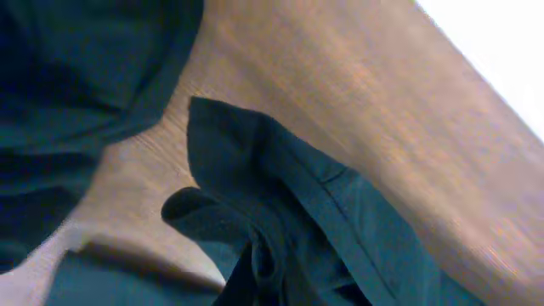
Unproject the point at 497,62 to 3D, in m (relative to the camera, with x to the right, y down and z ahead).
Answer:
(0.208, -0.084, 0.253)

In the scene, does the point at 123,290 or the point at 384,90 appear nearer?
the point at 123,290

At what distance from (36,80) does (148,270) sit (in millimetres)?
148

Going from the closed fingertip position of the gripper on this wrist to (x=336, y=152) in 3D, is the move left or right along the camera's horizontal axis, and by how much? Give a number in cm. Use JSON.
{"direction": "right", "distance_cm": 5.4}

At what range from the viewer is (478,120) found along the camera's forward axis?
0.844 feet

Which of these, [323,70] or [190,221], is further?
[323,70]

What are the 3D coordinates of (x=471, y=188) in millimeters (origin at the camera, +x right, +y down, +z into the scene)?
(189, 33, 260)

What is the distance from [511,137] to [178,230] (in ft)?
1.04

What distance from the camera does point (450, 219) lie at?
0.842ft

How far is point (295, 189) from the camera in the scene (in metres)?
0.22

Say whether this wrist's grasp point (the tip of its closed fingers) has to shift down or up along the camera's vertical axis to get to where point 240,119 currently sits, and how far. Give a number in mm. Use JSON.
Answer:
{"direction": "up", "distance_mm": 60}

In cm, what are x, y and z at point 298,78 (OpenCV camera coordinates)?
(2.1, -6.1, 22.4)

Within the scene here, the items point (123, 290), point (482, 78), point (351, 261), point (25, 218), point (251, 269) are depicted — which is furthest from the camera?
point (482, 78)

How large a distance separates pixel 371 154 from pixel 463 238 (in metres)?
0.13

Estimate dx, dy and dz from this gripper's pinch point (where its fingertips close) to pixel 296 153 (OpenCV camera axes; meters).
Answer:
(0.020, -0.034, 0.126)

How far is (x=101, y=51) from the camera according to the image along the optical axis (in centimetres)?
17.4

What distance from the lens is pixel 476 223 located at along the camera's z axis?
0.862 feet

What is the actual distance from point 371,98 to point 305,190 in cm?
9.8

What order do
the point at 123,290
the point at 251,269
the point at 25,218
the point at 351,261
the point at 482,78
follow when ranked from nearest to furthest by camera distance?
the point at 251,269, the point at 25,218, the point at 123,290, the point at 351,261, the point at 482,78

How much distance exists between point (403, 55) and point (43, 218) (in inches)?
11.62

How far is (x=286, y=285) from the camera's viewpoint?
0.203 ft

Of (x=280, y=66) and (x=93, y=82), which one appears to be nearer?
(x=93, y=82)

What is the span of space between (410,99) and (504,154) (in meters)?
0.12

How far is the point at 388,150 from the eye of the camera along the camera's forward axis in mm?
242

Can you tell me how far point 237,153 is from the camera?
20.7 cm

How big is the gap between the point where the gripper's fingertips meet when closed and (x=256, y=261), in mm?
22

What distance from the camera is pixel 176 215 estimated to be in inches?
8.18
